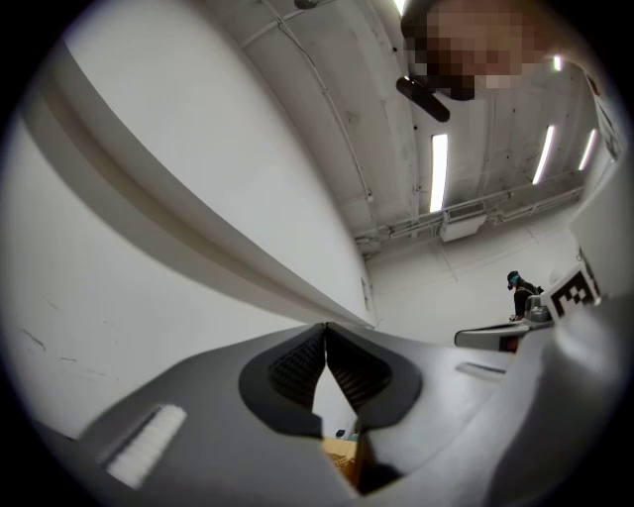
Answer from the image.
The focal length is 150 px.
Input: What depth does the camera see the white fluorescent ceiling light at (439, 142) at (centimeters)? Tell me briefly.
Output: 116.7 cm from the camera.
